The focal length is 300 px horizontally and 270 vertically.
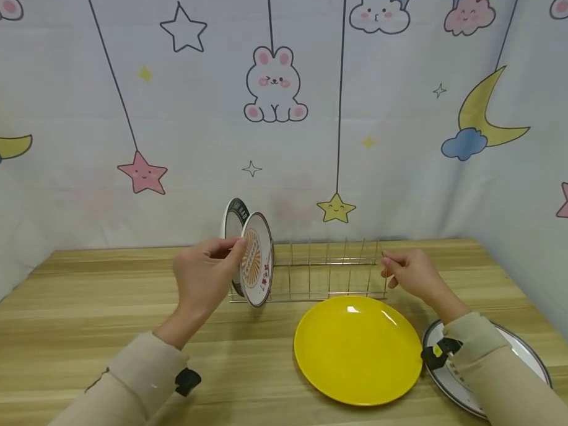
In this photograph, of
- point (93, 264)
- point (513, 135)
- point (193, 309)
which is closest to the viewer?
point (193, 309)

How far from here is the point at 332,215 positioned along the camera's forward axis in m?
0.700

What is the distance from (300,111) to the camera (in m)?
0.577

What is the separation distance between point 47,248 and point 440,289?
83.1cm

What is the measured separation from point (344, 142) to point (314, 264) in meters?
0.290

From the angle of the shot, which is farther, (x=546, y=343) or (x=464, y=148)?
(x=464, y=148)

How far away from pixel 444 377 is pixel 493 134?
0.519 metres

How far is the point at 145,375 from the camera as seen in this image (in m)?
0.325

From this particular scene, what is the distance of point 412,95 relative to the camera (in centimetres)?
53.9

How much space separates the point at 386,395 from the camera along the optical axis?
1.296 ft

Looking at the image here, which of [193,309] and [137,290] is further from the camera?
[137,290]

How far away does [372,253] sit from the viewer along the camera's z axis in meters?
0.625

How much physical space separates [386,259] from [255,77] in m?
0.424

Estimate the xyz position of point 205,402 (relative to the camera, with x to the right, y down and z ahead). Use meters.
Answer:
(-0.107, 0.290, 0.431)

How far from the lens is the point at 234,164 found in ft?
2.086

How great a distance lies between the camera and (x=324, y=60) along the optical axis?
0.520m

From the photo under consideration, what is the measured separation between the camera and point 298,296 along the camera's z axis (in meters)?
0.578

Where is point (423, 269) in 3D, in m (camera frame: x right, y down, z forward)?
(0.217, 0.097, 0.450)

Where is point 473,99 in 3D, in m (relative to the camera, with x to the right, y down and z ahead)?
(0.358, -0.239, 0.541)

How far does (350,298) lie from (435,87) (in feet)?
1.486

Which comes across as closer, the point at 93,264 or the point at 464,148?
the point at 464,148

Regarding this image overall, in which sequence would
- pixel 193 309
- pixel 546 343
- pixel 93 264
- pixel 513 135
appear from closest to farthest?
pixel 193 309 → pixel 546 343 → pixel 513 135 → pixel 93 264

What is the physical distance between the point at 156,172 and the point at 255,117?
23.7 centimetres
